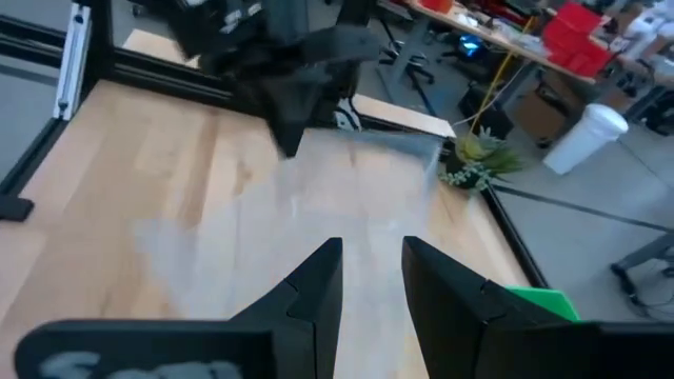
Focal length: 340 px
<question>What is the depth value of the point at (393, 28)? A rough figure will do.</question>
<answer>362 cm or so.</answer>
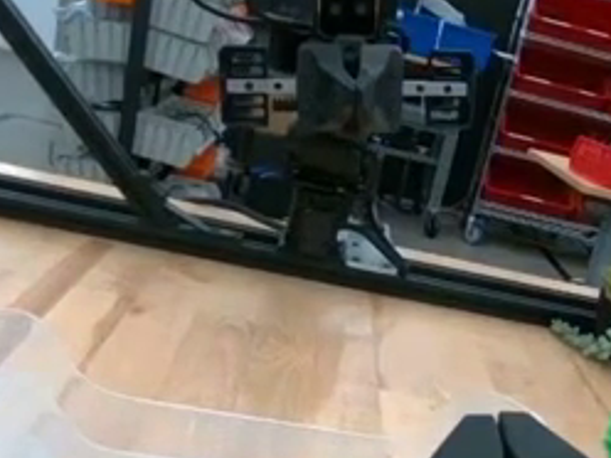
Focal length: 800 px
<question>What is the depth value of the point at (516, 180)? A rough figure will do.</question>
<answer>432 cm or so.</answer>
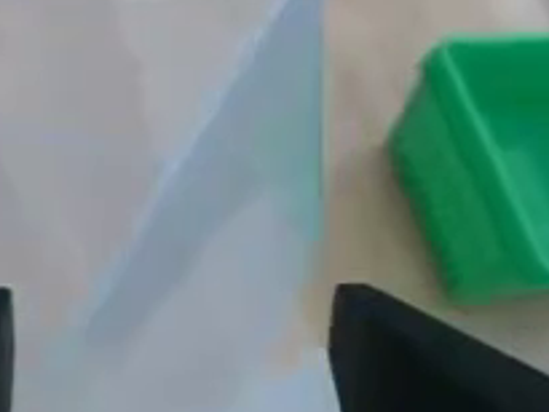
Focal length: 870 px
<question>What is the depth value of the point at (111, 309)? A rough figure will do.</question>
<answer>34 cm or so.</answer>
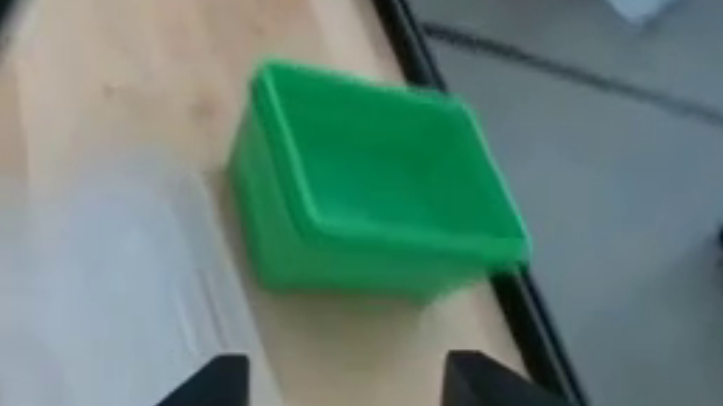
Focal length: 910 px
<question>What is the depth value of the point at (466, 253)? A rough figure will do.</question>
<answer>47 cm or so.</answer>
